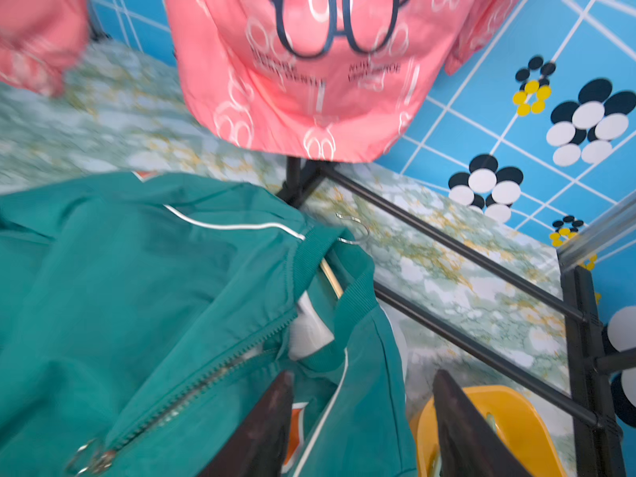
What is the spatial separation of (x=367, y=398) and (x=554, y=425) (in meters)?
0.373

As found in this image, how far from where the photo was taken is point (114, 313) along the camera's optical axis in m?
0.206

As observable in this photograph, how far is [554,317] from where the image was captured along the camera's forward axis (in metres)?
0.443

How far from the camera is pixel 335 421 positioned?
17.1cm

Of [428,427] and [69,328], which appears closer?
[69,328]

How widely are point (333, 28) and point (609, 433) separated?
21.89 inches

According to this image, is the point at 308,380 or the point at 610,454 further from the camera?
the point at 610,454

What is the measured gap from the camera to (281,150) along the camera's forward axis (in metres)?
0.310

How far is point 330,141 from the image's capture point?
32.5cm

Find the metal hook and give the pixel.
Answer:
(353, 229)

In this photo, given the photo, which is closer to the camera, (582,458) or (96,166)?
(582,458)

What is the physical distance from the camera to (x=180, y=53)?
0.241 metres

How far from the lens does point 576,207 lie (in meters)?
0.472

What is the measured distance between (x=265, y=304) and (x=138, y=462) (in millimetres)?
111

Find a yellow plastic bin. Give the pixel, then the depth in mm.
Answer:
[516,412], 290 mm

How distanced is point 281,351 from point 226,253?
98 millimetres

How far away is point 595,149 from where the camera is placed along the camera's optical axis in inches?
15.63

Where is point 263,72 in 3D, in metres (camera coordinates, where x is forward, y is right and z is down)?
(0.250, -0.047, -0.141)

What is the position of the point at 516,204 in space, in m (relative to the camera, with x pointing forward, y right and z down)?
(0.524, 0.434, -0.068)
